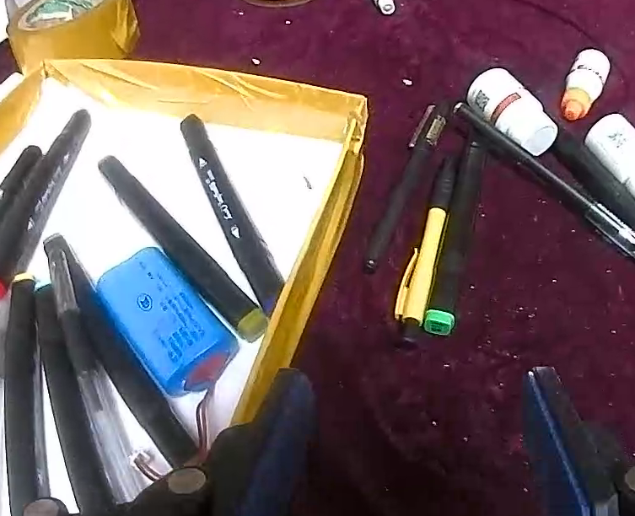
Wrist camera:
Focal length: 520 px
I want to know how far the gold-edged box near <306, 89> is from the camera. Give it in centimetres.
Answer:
26.7 cm
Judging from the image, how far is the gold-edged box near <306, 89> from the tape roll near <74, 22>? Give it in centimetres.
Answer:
20.7 cm
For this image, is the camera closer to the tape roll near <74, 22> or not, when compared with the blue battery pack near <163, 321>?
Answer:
No
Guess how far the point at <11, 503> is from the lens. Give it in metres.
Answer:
0.161 m
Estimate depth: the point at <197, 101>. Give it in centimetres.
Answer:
29.6 cm
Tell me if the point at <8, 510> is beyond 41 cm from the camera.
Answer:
No
